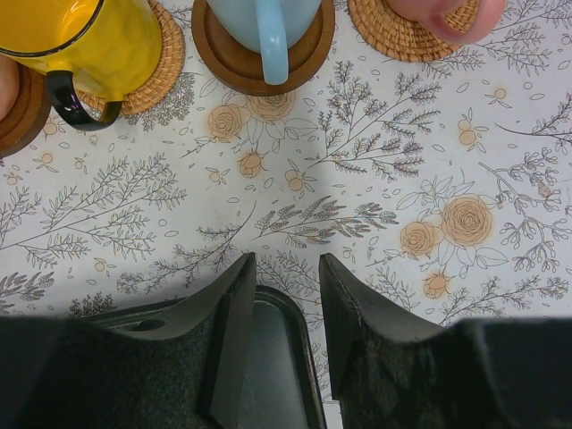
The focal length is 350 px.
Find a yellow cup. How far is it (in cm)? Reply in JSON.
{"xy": [89, 40], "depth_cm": 18.9}
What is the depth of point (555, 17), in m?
0.269
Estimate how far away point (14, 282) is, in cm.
27.9
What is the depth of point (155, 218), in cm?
27.6
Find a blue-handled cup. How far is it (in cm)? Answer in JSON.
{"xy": [264, 20], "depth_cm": 17.0}
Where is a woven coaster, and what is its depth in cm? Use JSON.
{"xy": [393, 27], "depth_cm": 26.5}
